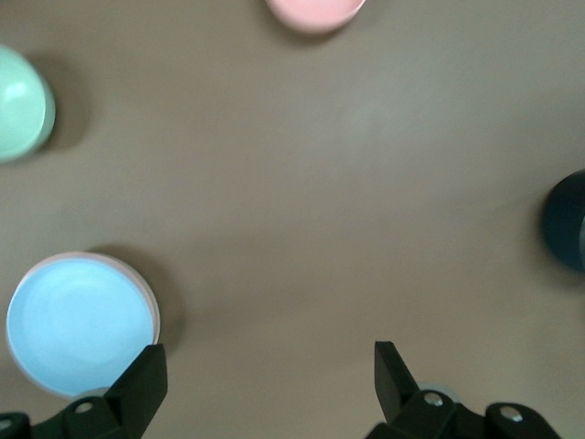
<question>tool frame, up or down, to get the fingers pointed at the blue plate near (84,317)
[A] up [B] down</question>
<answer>[B] down</answer>
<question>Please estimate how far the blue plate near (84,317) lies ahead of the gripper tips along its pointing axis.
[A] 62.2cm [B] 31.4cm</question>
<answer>[B] 31.4cm</answer>
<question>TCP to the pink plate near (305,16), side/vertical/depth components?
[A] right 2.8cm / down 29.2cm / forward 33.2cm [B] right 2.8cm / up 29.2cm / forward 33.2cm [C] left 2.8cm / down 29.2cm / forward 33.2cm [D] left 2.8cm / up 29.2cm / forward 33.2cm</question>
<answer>[B] right 2.8cm / up 29.2cm / forward 33.2cm</answer>
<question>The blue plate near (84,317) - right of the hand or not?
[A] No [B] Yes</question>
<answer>[A] No</answer>
